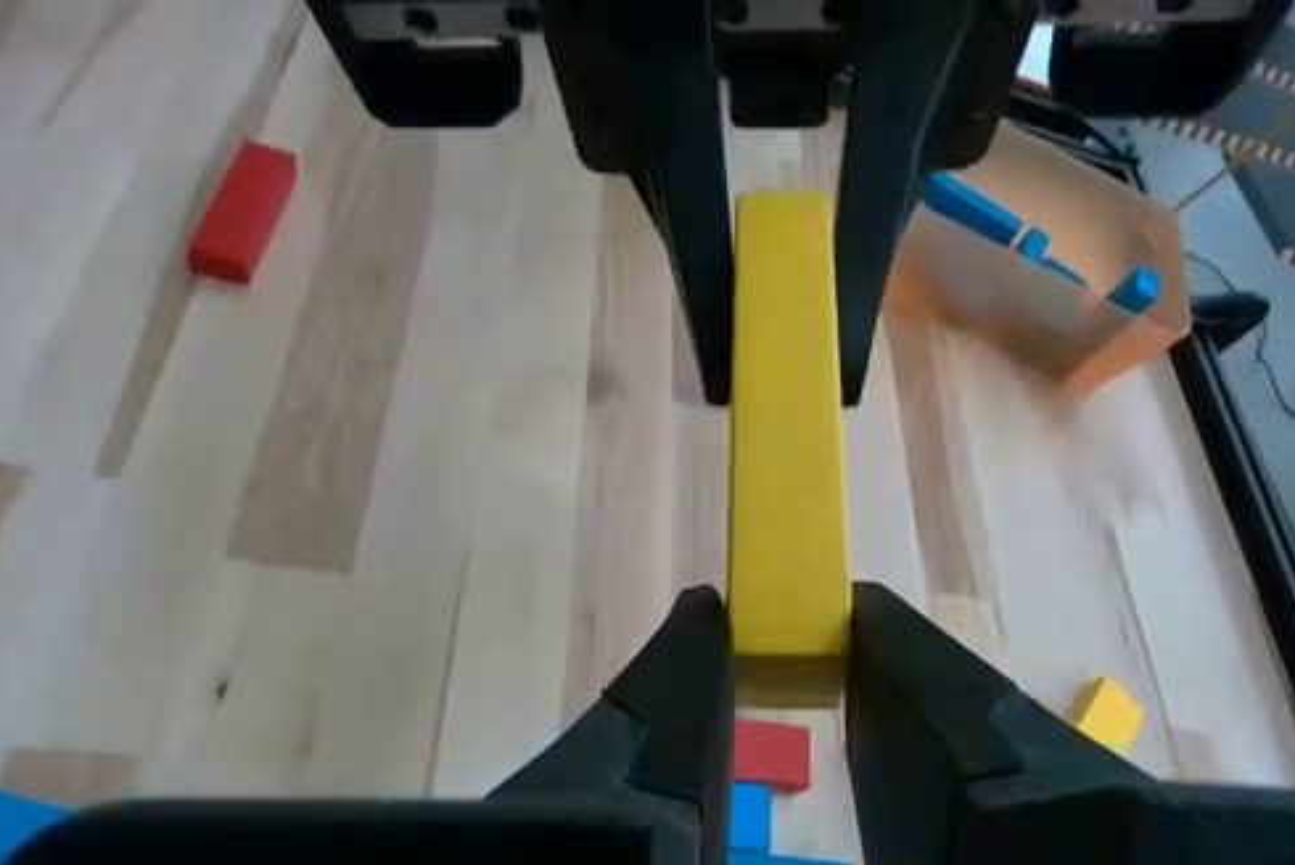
In camera coordinates, the yellow block located at <791, 577> has a depth of 0.102 metres.
The yellow block located at <791, 577> is approximately 0.014 metres in width.
